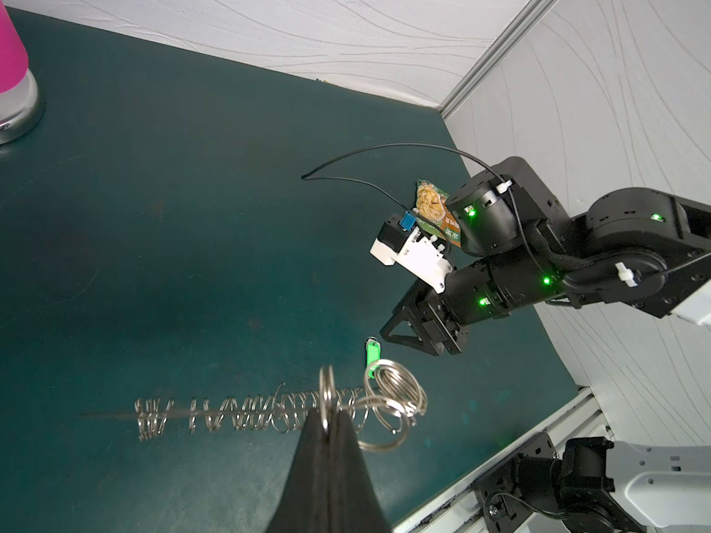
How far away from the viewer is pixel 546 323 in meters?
0.745

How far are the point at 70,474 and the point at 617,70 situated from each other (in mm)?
975

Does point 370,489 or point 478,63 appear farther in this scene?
point 478,63

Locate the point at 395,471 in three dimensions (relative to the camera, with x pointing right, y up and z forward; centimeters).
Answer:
(4.9, -24.6, 40.4)

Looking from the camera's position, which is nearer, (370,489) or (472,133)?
(370,489)

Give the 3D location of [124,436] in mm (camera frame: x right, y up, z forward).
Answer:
(-222, -152, 275)

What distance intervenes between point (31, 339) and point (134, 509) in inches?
6.97

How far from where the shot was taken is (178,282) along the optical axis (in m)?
0.348

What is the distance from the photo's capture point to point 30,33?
360 millimetres

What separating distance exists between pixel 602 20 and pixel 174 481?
979mm

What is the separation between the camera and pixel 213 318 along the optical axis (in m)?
0.354

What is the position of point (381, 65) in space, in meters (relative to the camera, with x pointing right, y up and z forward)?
(0.056, 0.433, 0.693)

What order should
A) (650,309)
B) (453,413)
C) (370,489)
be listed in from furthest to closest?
(453,413), (650,309), (370,489)

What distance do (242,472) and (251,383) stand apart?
0.083 metres

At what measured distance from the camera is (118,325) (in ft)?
0.989

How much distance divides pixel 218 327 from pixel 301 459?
0.319 m

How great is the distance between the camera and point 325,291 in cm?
45.0

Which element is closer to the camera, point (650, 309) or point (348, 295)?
point (650, 309)

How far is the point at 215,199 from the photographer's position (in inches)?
16.20

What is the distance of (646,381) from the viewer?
2.055 feet

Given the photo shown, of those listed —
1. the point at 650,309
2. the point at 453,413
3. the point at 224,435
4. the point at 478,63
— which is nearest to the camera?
the point at 650,309

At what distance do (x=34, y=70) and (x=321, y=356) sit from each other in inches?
20.07

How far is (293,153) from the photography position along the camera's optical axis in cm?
52.1
